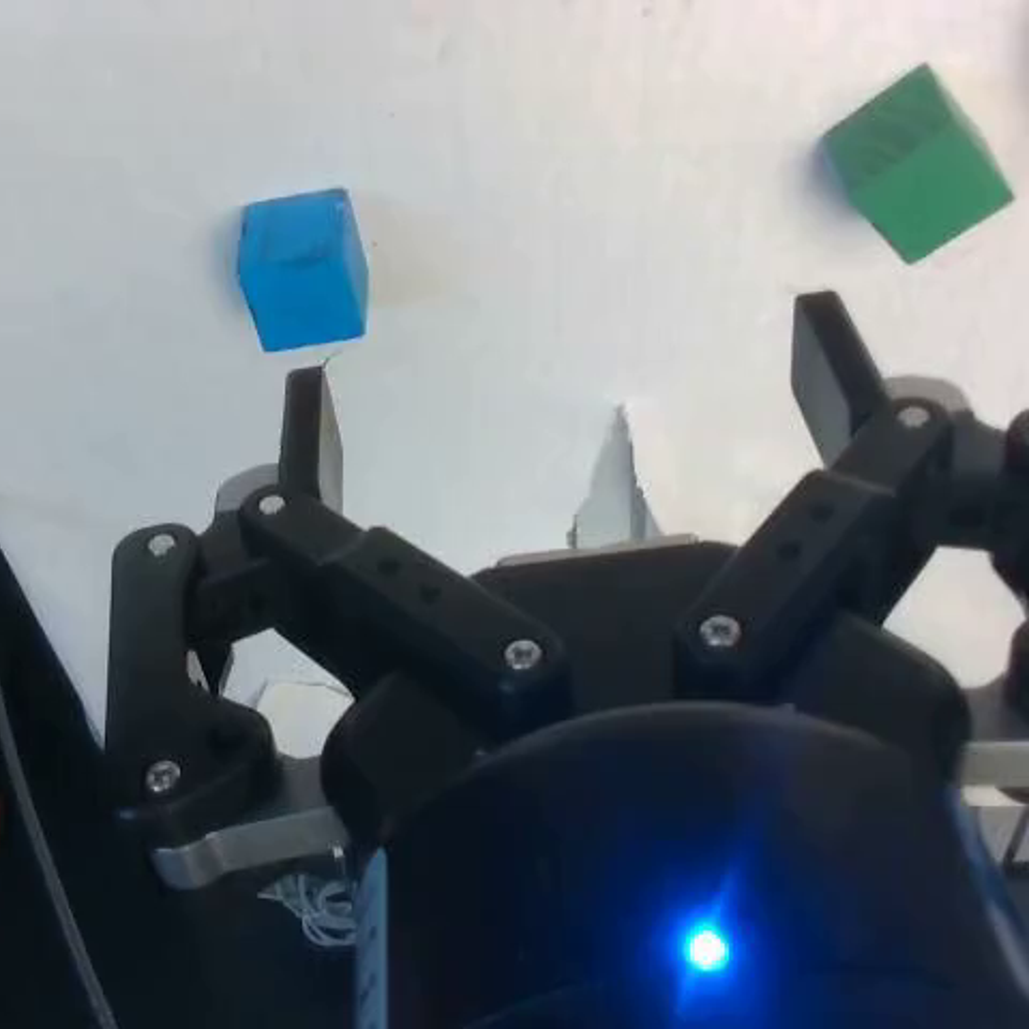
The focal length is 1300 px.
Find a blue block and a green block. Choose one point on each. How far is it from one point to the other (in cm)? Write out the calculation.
Blue block: at (301, 269), depth ≈ 56.8 cm
Green block: at (916, 163), depth ≈ 51.7 cm
Difference across the image ≈ 24.5 cm
Depth difference = 56.8 − 51.7 = 5.1 cm
Distance = √(difference across the image² + depth difference²) = √(24.5² + 5.1²) = 25.0 cm
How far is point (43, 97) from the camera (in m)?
0.570
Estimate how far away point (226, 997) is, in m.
1.102
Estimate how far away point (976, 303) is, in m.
0.629
